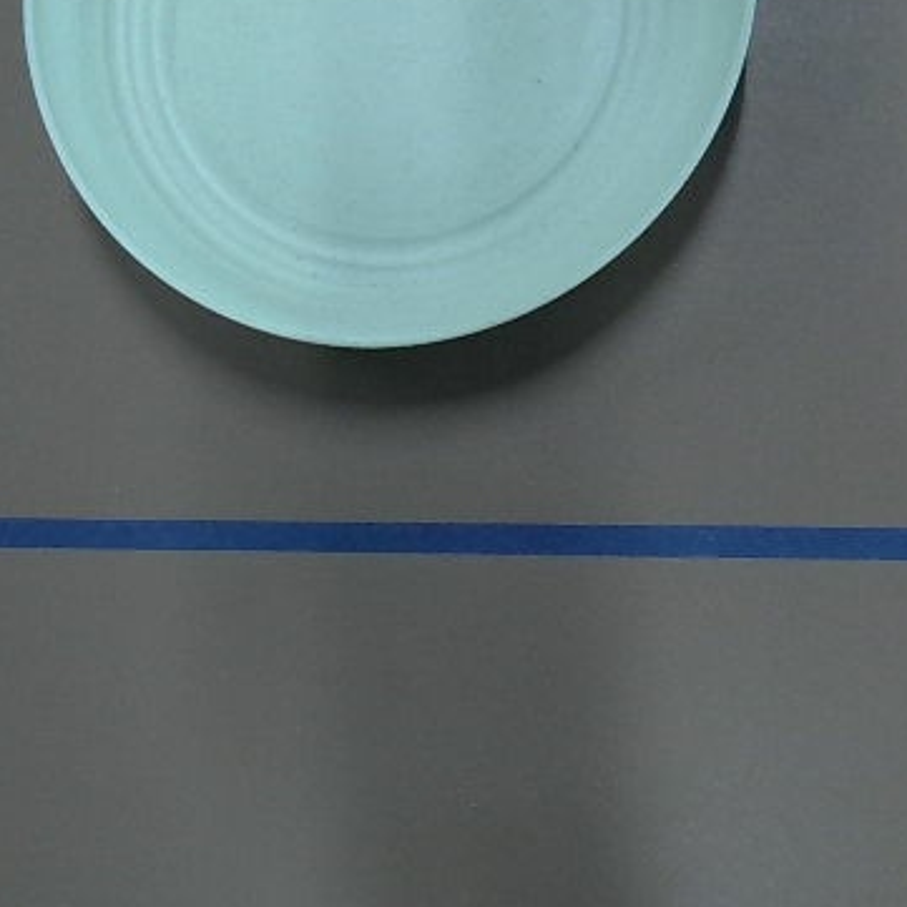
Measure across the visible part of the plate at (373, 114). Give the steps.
Physical span: about 21.1 cm
Opposite edges: (43, 114), (722, 114)
Span in pixels = 722 - 43 = 679 px
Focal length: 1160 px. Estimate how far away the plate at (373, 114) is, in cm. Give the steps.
Distance = focal length * physical span / span in pixels = 1160 * 21.1 / 679 = 36.0 cm
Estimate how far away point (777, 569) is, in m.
0.37
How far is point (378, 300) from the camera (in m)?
0.36
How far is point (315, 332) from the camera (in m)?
0.35
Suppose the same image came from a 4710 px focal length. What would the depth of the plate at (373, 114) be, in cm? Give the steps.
Distance = focal length * physical span / span in pixels = 4710 * 21.1 / 679 = 146.4 cm
